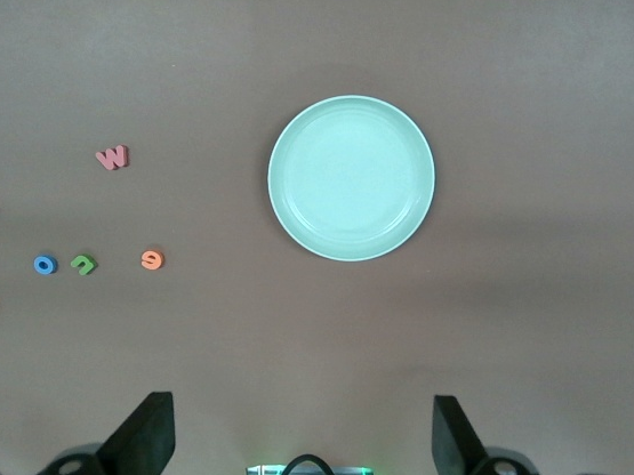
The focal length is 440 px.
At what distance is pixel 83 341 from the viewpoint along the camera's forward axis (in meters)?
0.63

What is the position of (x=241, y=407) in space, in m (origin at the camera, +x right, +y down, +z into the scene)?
(-0.110, 0.250, 0.651)

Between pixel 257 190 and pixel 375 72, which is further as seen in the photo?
pixel 257 190

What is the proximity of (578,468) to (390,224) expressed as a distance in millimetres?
505

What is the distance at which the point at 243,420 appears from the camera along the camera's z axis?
2.158 ft

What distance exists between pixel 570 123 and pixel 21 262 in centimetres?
72.3

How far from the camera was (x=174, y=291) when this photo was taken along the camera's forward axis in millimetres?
603

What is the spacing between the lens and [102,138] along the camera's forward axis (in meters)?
0.55

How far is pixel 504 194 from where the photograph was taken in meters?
0.55

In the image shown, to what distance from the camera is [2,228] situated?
1.924 ft

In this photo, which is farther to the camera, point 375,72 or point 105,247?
point 105,247

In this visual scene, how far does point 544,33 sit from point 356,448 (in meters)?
0.61

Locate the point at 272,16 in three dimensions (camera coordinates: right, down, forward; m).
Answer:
(-0.050, -0.248, 0.500)

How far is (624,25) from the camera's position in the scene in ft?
1.60

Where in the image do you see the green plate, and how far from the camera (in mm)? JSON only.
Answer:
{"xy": [351, 176], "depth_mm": 545}

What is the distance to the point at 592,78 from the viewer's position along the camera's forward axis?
50.4 cm

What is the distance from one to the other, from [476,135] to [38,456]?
0.79 meters

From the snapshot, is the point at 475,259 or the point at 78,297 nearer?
the point at 475,259
